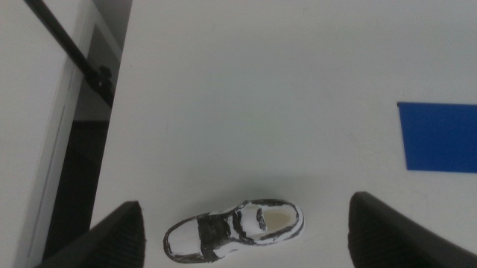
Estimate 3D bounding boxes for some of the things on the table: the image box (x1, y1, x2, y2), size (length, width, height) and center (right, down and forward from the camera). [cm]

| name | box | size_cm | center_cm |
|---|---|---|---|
| black and white shoe | [163, 200, 305, 264] | [15.6, 4.8, 7.1] | [-0.7, 11.2, 38.4] |

